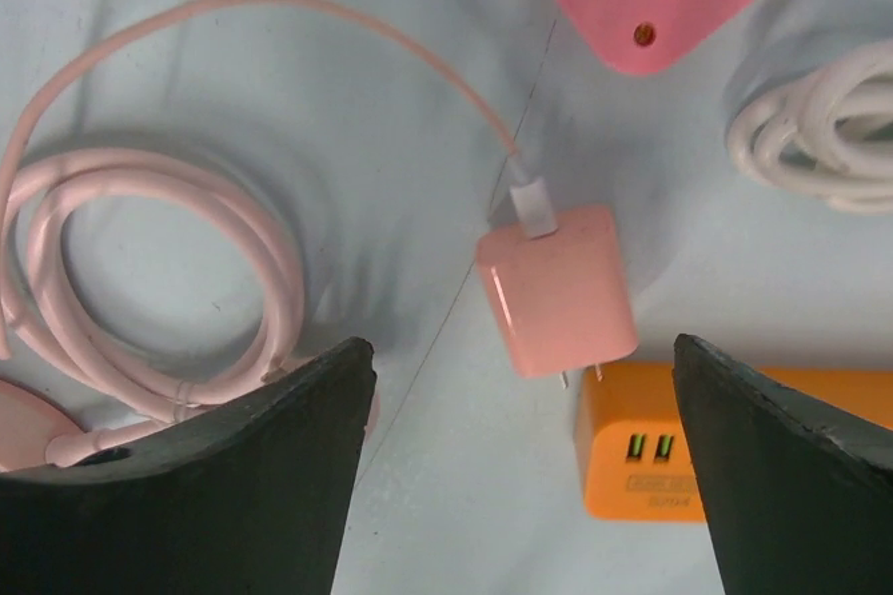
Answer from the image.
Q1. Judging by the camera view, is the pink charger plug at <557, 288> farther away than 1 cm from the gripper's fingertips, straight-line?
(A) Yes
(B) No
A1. (A) Yes

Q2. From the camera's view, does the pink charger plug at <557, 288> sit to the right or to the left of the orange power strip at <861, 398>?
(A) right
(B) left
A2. (B) left

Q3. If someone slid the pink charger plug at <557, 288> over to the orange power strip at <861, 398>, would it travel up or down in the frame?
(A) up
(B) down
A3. (B) down

